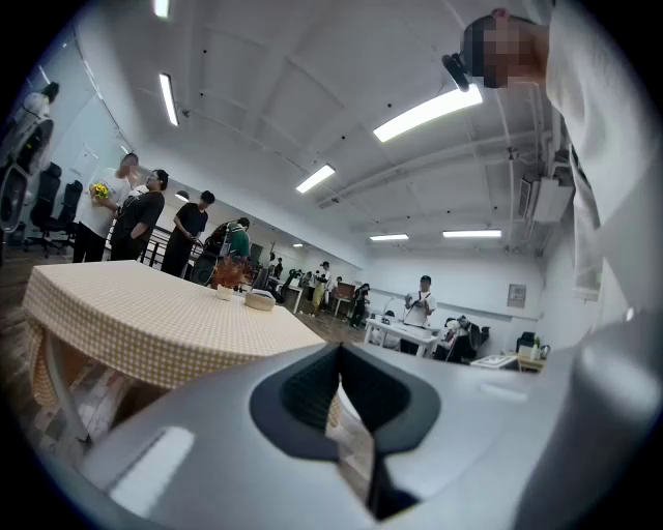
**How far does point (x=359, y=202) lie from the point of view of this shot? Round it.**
13 feet.

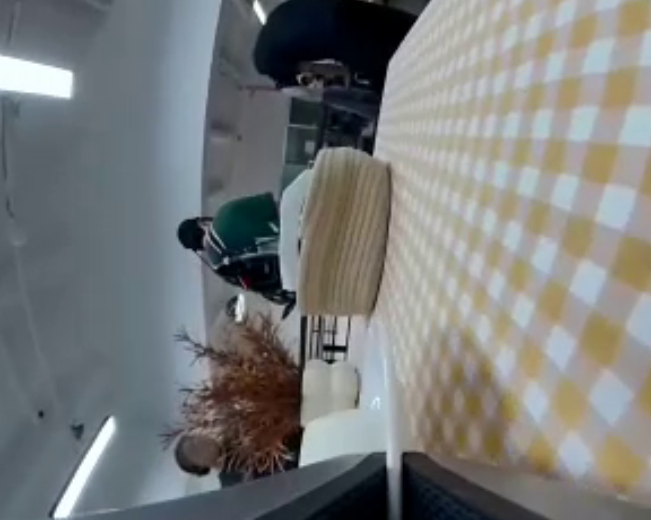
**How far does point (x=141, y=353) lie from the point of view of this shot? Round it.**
13 feet.

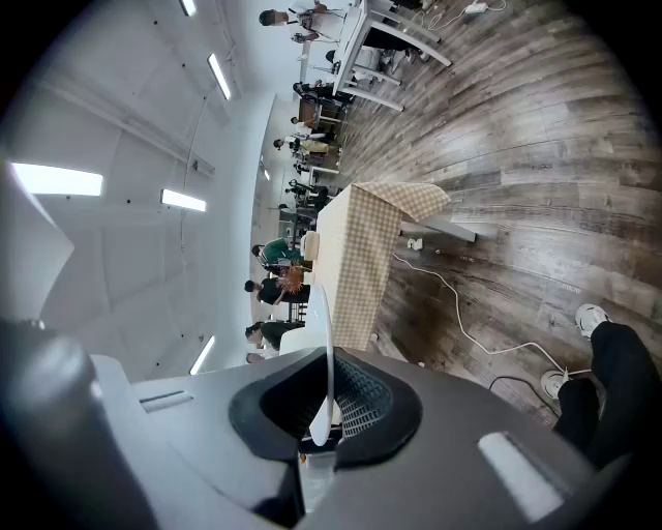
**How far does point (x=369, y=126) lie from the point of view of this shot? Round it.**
6 feet.

